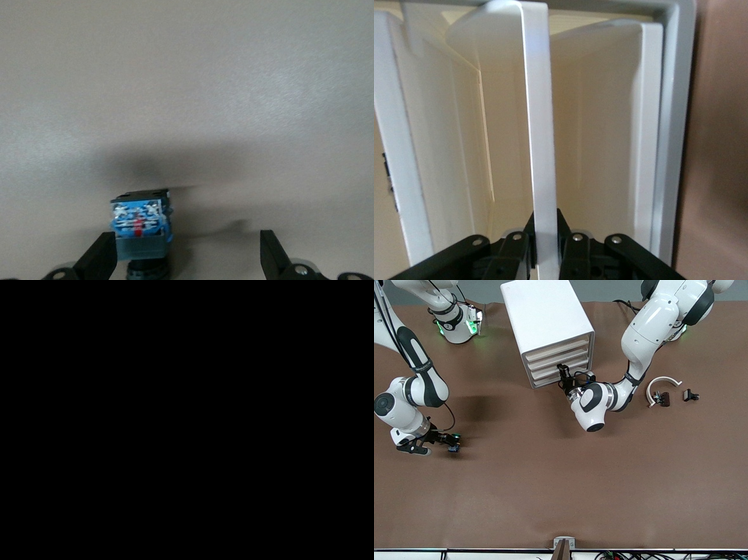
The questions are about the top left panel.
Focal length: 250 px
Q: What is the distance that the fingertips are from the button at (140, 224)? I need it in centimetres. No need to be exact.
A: 3 cm.
